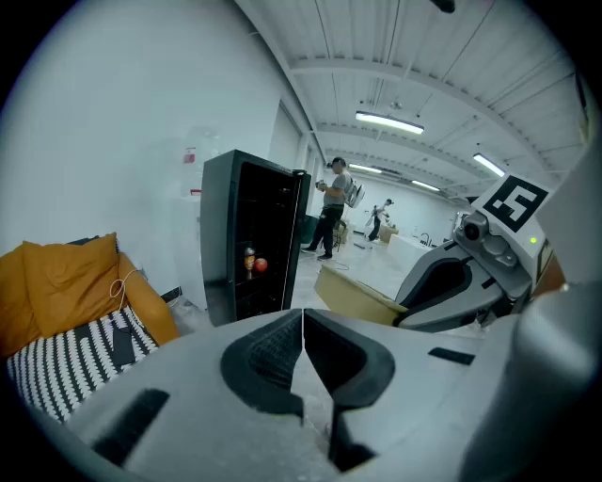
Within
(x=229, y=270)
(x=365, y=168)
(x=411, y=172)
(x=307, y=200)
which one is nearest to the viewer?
(x=229, y=270)

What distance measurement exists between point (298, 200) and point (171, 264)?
1045 millimetres

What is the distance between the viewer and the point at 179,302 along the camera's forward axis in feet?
2.902

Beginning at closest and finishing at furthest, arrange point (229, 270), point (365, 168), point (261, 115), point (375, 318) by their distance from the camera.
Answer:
point (375, 318) → point (229, 270) → point (261, 115) → point (365, 168)

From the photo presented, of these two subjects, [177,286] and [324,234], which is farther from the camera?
[324,234]

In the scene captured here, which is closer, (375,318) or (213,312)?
(375,318)

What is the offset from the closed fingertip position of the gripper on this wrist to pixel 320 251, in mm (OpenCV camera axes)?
(361, 175, 2776)

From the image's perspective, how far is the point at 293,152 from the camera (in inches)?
121.48

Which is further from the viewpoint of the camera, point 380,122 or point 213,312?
point 380,122

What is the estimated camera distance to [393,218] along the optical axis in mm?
4808

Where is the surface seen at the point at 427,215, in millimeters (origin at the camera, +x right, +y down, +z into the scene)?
(4728, -970, 4305)

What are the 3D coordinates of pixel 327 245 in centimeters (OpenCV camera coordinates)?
(46.2, 8.2, 254.2)

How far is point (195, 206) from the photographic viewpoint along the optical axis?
2.271 ft

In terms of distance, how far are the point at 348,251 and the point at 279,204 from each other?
278.4 cm

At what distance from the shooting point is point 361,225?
16.855 feet

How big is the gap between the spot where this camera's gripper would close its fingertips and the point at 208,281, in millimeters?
782

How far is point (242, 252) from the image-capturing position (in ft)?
2.827

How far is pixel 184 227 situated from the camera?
0.739 metres

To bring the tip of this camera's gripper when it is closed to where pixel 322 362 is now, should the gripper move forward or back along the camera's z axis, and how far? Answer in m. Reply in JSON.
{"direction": "back", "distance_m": 0.033}

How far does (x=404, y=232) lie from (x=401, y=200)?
1.219 meters

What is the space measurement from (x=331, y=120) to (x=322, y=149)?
125.1cm

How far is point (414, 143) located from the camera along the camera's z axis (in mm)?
2469

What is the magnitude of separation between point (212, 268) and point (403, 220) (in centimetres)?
592.7

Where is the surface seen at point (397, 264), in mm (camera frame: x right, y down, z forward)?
(2151, 529, 2846)

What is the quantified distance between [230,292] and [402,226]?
5860 mm

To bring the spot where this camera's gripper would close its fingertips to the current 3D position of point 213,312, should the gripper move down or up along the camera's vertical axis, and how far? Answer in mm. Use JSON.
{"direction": "down", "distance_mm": 385}

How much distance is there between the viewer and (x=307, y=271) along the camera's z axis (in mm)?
1973
